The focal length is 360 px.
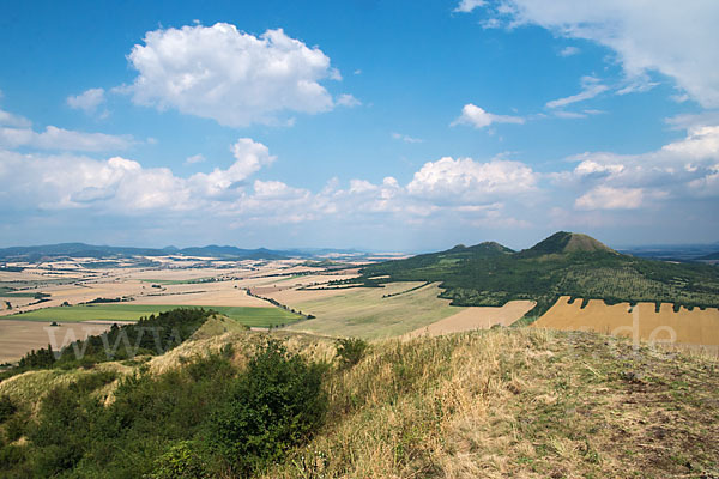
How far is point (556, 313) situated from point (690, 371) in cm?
7605

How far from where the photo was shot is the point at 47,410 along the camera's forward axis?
18.1m

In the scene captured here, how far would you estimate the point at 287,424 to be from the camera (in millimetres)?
8836

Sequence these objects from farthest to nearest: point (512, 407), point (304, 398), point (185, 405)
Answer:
point (185, 405) > point (304, 398) > point (512, 407)

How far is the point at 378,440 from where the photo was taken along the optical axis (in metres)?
6.69

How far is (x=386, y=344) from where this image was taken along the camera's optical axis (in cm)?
1558

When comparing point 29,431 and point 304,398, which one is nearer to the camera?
point 304,398

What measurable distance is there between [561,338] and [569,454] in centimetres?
818

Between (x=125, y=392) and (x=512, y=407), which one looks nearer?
(x=512, y=407)

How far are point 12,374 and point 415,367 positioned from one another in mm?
26551

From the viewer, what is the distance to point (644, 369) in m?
8.55

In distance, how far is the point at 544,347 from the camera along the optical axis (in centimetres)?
1135

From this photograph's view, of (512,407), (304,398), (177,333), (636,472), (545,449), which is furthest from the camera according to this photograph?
(177,333)

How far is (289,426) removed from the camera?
878cm

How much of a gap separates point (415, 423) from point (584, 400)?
3414 mm

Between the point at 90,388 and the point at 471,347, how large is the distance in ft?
69.0

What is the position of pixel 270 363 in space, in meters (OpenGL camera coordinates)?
(-2.46, -3.41, -10.02)

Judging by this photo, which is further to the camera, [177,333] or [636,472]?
[177,333]

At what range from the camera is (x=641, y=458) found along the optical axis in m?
5.11

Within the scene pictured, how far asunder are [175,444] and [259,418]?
4567 millimetres

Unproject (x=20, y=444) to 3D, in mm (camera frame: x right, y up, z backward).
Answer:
(-15235, -9249, -16375)

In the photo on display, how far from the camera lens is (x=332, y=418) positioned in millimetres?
9414

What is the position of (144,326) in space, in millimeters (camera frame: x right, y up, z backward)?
(-24368, -9842, -41219)
